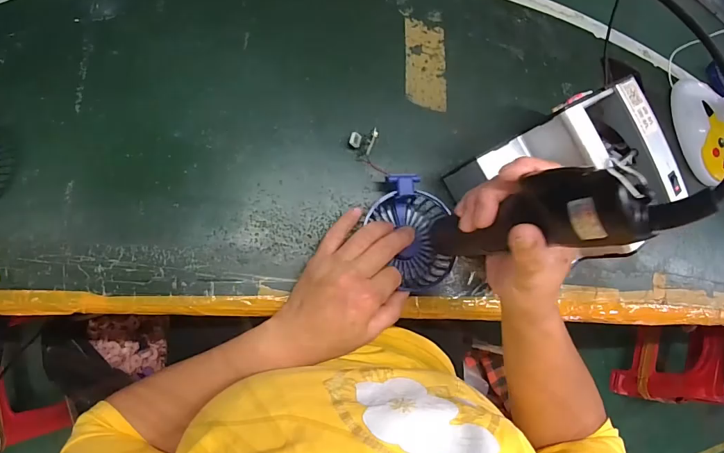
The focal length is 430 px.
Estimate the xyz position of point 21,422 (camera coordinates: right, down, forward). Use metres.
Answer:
(-0.608, 0.323, 0.520)

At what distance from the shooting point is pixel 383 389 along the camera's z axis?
0.963ft

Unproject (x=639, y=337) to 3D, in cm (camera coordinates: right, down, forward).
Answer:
(87.2, 28.2, 108.3)

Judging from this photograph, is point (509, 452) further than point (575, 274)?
No

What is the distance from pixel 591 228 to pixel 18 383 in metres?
1.276

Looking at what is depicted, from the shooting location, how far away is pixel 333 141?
408 mm

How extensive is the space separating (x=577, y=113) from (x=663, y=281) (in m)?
0.331

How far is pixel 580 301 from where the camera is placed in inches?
17.39

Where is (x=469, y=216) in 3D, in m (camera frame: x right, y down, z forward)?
(0.071, -0.008, 0.277)

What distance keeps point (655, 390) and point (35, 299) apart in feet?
4.909

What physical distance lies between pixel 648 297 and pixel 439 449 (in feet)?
1.304

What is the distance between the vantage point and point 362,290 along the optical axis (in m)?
0.331

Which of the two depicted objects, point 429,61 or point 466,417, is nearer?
point 466,417

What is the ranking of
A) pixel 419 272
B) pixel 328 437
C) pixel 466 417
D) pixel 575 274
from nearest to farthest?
pixel 328 437, pixel 466 417, pixel 419 272, pixel 575 274

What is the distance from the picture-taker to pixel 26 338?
84.0 centimetres

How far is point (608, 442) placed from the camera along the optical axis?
0.305m

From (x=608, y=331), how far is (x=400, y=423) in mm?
1113

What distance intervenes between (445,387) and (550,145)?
0.706 ft

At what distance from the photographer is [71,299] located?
33.0 centimetres

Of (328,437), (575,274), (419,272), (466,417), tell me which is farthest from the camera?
(575,274)

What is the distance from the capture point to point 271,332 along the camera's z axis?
1.112ft

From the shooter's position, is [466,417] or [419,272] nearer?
[466,417]

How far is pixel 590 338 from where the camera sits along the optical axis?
109.7 centimetres
